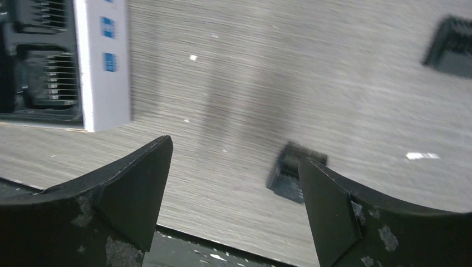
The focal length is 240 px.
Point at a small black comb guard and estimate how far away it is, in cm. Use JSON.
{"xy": [450, 57], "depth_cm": 19.8}
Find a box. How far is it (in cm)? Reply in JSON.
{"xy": [66, 88], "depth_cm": 20.7}
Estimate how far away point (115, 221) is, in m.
0.087
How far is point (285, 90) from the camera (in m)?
0.228
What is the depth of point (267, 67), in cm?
22.6
